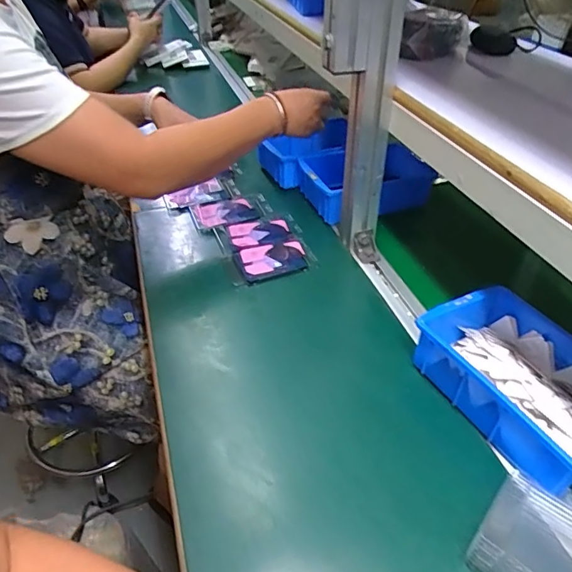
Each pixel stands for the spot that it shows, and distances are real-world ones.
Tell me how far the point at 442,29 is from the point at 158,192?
441 mm

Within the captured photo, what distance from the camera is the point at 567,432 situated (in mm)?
444

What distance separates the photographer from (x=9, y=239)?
69.6cm

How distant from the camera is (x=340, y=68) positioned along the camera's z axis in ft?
1.767

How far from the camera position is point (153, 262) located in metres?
0.685

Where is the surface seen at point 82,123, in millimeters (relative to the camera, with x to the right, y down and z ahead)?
(-229, -183, 546)

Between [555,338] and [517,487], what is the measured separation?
0.184 m

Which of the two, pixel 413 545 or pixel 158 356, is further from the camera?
pixel 158 356

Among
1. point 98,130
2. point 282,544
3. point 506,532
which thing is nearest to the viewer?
point 506,532

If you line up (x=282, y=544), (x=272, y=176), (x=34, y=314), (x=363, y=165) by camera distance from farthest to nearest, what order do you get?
1. (x=272, y=176)
2. (x=34, y=314)
3. (x=363, y=165)
4. (x=282, y=544)

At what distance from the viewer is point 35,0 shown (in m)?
1.066

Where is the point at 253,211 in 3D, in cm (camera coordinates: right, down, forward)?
(-5.1, -11.7, 76.2)

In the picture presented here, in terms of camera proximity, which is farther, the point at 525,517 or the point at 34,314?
the point at 34,314

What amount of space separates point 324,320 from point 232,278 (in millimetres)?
140

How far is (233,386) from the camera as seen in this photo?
519mm

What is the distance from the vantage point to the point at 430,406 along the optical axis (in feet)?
1.631

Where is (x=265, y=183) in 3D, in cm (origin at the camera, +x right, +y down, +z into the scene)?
(-3.6, -18.2, 86.3)

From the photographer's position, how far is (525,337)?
53.2 cm

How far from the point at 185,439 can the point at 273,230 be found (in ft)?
1.158

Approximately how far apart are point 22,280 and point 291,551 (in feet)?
1.862

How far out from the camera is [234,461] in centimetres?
45.4

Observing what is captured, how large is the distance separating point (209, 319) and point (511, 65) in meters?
0.544

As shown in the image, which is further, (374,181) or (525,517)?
(374,181)
